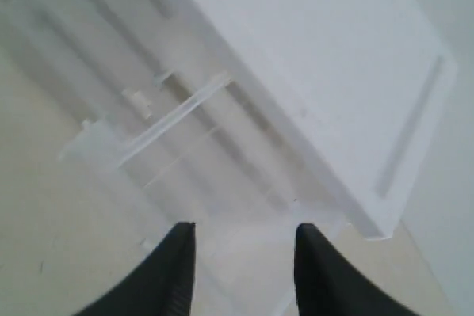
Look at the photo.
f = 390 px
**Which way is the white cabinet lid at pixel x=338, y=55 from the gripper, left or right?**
right

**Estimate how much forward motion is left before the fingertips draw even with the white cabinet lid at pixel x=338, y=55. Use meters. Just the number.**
0.185

